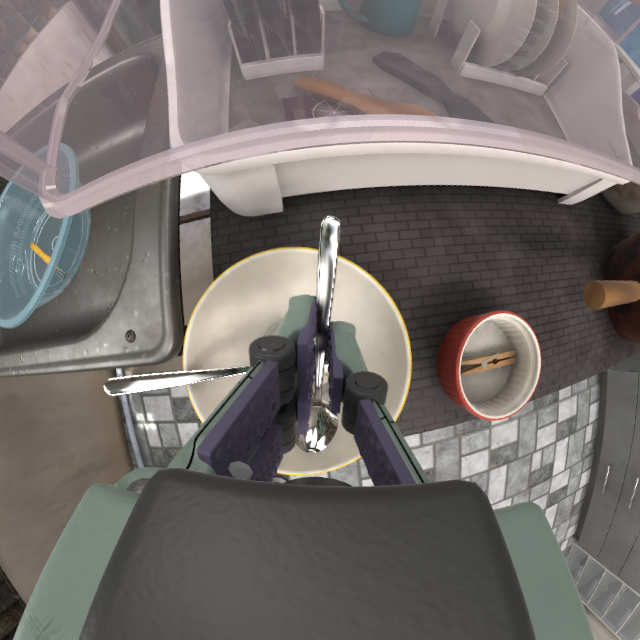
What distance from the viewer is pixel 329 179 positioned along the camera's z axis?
205 millimetres

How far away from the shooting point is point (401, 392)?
17.6 centimetres

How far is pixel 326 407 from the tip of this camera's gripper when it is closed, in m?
0.046

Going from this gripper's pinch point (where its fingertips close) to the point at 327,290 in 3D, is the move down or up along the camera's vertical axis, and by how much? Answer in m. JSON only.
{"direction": "up", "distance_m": 0.029}

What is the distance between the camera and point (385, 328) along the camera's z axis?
7.75 inches

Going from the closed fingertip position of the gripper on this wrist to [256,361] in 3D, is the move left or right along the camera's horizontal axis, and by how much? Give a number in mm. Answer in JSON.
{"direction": "left", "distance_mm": 20}

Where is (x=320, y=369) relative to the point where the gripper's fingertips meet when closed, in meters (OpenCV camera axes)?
(0.000, 0.009, 0.010)

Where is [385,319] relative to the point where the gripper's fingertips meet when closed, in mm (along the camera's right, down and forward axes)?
(44, -16, 61)

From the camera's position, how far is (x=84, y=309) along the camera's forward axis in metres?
0.327

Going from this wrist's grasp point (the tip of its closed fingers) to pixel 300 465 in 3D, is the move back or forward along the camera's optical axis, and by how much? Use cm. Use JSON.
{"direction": "forward", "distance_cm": 4.7}

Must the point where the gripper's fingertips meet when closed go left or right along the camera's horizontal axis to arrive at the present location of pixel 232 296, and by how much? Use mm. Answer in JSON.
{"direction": "left", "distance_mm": 64}

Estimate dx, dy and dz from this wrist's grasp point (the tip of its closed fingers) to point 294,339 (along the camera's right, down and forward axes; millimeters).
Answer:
(-10, -8, -30)

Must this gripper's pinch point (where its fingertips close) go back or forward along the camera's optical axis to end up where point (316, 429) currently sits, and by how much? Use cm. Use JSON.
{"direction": "forward", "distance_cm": 4.0}

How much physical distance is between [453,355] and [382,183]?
0.499 ft

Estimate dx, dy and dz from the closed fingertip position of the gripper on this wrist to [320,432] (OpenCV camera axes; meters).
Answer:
(0.000, 0.055, 0.040)

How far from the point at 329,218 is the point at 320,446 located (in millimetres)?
135

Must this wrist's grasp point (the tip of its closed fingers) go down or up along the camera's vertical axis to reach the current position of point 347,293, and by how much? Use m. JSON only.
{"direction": "up", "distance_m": 0.035}

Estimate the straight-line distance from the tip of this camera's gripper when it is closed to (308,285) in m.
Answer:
0.094

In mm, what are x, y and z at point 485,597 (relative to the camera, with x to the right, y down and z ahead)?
(11, 18, 10)
